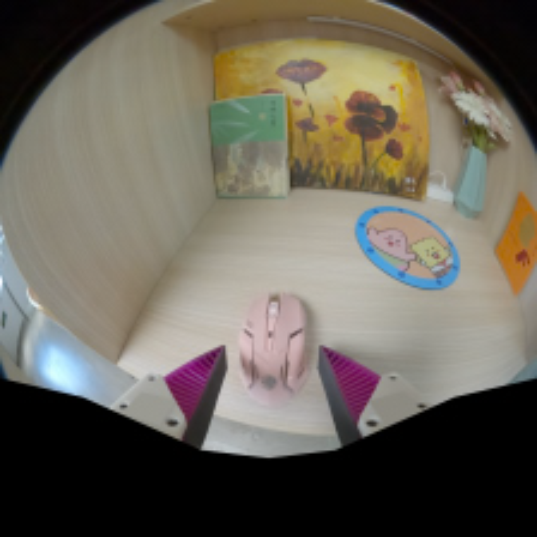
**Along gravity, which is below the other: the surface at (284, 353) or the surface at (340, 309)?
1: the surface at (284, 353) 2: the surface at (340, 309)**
2

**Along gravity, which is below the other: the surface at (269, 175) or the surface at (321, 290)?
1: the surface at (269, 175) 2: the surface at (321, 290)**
2

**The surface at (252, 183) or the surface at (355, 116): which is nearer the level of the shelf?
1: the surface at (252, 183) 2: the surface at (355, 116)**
1

